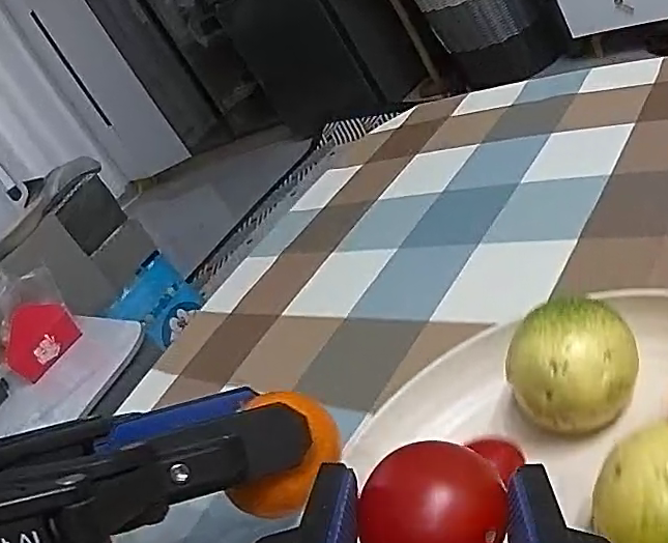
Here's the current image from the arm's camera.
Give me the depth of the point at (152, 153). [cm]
Around 333.4 centimeters.

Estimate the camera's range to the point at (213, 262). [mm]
Close to 1977 millimeters.

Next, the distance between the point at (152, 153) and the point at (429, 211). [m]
Just about 3.138 meters.

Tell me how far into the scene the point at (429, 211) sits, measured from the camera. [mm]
443 millimeters, roughly.

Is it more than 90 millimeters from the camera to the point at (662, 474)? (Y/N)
Y

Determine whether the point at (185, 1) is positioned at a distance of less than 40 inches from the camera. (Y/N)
N

